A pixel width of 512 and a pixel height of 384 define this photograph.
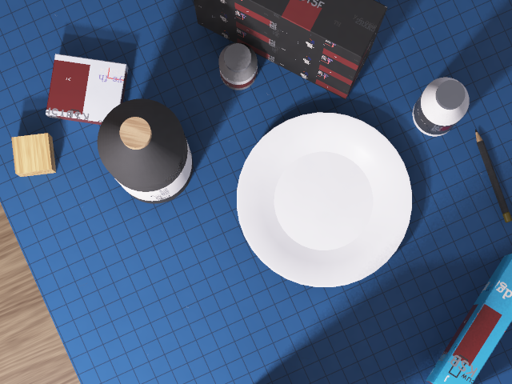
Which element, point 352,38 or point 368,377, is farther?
point 368,377

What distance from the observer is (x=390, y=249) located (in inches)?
73.55

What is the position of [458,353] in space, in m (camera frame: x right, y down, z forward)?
(0.219, 0.174, 1.790)

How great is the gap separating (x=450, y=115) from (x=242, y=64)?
0.233 metres

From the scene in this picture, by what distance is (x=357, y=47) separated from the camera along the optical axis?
1617 millimetres

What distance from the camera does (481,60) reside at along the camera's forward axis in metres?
1.908

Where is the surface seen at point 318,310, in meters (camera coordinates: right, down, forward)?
(0.071, 0.135, 1.883)

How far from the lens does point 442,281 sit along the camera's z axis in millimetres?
1886

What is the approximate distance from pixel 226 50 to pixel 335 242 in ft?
0.849

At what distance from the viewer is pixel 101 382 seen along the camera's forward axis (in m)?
1.876

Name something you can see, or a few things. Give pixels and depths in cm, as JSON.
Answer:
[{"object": "block", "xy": [34, 154], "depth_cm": 185.7}, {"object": "plate", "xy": [324, 199], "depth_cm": 189.0}]

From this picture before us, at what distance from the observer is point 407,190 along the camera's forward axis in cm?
187.3

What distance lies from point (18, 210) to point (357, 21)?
49.9cm

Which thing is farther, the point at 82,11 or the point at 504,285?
the point at 82,11

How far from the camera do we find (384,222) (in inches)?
74.06

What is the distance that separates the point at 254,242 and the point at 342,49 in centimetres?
32.8

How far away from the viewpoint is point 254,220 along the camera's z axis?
1.876 meters
